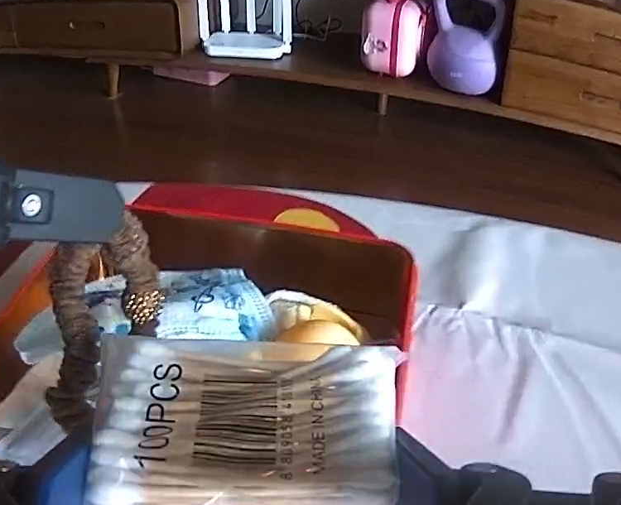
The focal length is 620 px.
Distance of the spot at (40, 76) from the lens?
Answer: Somewhere near 188.4 cm.
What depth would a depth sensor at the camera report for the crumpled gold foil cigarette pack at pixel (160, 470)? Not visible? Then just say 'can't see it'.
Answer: can't see it
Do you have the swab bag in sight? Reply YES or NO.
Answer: YES
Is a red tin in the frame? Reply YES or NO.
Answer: YES
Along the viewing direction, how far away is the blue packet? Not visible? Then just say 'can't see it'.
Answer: That's 25.5 cm.
